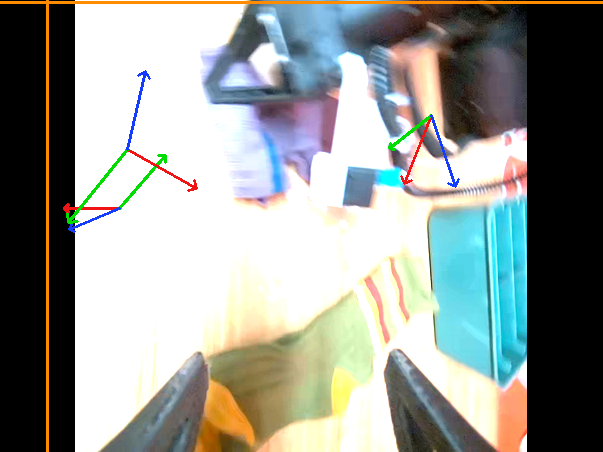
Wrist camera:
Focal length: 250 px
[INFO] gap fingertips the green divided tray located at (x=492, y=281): 328 mm
